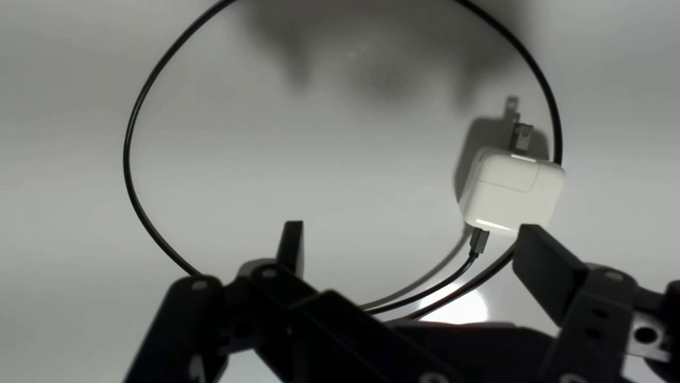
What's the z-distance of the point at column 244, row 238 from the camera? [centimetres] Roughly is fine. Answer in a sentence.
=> The point at column 244, row 238 lies at roughly 28 cm from the camera.
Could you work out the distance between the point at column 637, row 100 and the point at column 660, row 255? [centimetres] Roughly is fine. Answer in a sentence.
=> The distance from the point at column 637, row 100 to the point at column 660, row 255 is 10 cm.
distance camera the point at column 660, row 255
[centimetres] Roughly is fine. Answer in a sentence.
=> The distance from the camera to the point at column 660, row 255 is 24 cm.
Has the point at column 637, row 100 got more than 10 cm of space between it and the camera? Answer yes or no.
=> Yes
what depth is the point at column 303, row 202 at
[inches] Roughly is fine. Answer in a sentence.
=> Measured from the camera, the point at column 303, row 202 is 11 in away.
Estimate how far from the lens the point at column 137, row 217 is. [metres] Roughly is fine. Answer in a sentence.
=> The point at column 137, row 217 sits 0.29 m from the camera.
